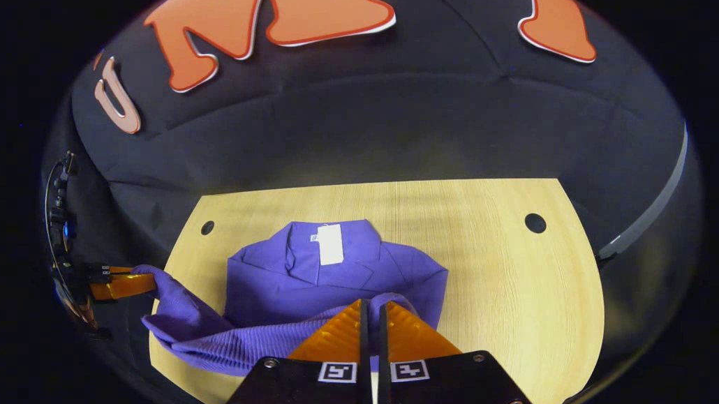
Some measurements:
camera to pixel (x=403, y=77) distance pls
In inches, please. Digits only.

9.8

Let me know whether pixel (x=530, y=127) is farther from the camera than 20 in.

no

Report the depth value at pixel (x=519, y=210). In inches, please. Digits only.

15.9

